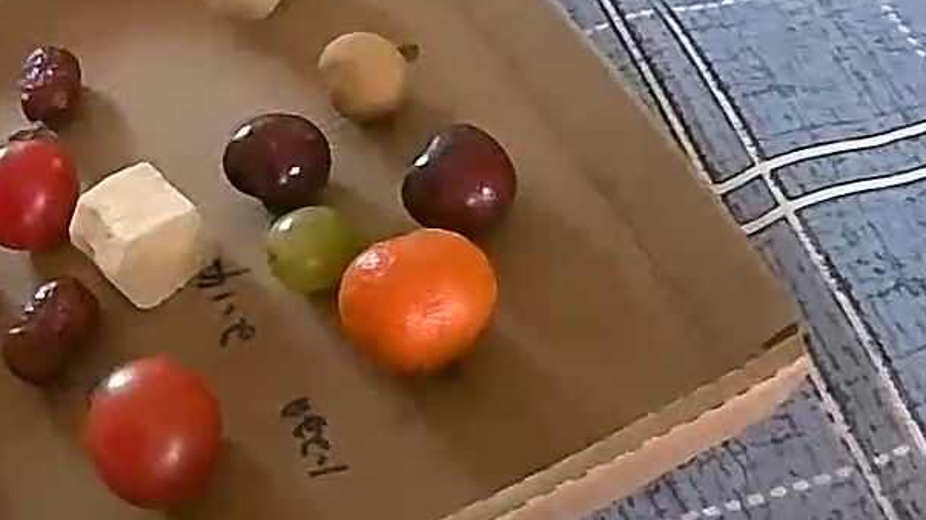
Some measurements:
To close the gap between the red tomato at (149, 413) and the orange at (413, 296) by moving only the red tomato at (149, 413), which way should the arm slide it in the image, left or right? -> Right.
If the red tomato at (149, 413) tows the orange at (413, 296) behind it, which way is the pair heading in the image, right or left? -> Left.
